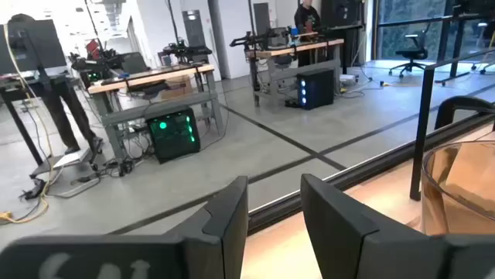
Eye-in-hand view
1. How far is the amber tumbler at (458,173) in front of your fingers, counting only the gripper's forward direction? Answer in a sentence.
The forward distance from the fingertips along the gripper's pointing direction to the amber tumbler at (458,173) is 7.2 cm.
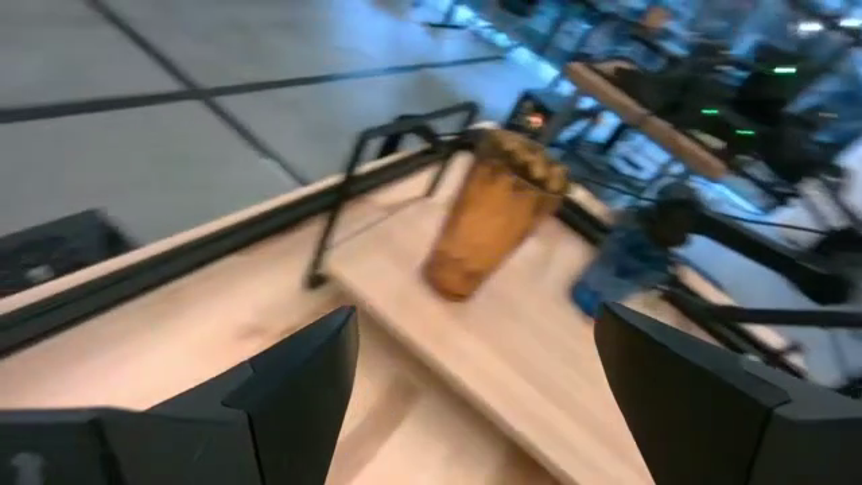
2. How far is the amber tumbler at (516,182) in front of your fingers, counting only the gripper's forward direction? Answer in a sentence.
The forward distance from the fingertips along the gripper's pointing direction to the amber tumbler at (516,182) is 24.4 cm.
